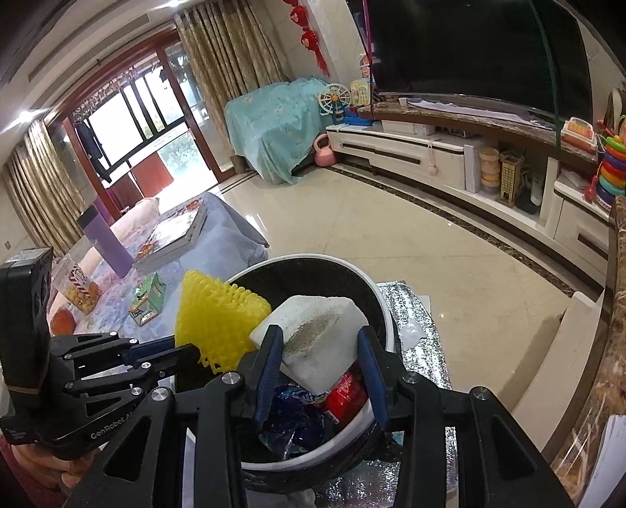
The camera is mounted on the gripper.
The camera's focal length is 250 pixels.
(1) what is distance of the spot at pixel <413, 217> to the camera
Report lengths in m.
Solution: About 1.019 meters.
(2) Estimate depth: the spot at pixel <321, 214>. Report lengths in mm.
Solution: About 1276 millimeters.
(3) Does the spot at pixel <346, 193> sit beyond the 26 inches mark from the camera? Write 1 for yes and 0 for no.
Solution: 1
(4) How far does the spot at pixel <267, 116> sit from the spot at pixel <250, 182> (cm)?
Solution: About 64.2 centimeters.
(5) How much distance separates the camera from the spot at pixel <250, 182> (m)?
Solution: About 2.099 meters.
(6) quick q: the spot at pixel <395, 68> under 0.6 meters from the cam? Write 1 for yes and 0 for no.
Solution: 0
